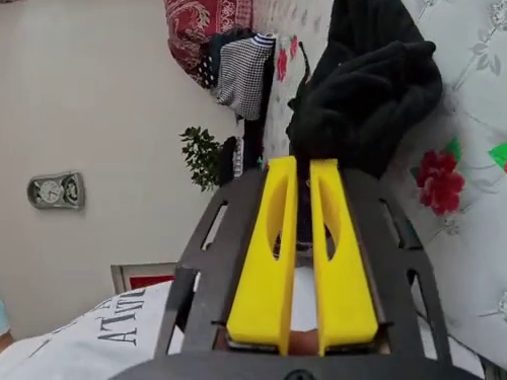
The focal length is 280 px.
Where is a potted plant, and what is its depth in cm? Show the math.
Location: (203, 156)
Opposite edges: (199, 128), (206, 190)
Size in the image = √((206 − 199)² + (190 − 128)²) = 62 px
True size ≈ 36.5 cm
Depth = focal length × true size ÷ size in the image = 280 × 36.5 ÷ 62 = 164.8 cm
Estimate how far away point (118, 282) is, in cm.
185.9
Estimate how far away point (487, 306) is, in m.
0.203
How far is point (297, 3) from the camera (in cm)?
72.6
